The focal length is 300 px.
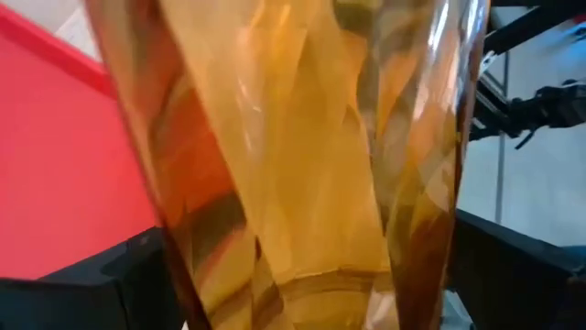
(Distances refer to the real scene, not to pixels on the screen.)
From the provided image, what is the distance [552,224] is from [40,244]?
339.7cm

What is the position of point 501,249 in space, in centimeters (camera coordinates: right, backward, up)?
(5.2, -7.4, -2.1)

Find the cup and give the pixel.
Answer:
(302, 157)

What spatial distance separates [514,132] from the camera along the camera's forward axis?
744 millimetres

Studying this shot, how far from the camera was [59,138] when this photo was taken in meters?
0.292

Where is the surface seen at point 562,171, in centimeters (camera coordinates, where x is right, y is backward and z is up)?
(264.4, -290.0, -4.0)

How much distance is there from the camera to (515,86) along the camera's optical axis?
2.813 meters

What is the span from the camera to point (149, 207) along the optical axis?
1.039 feet

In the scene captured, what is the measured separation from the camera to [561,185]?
2818 millimetres

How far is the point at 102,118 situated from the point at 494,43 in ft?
2.188

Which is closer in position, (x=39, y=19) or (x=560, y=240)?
(x=39, y=19)

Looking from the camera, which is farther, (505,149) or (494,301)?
(505,149)

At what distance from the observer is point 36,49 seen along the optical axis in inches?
11.69

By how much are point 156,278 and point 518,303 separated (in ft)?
0.286

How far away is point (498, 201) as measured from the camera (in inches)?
87.18

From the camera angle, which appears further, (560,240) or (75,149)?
(560,240)

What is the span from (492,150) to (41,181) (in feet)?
8.985

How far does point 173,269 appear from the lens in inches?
3.08
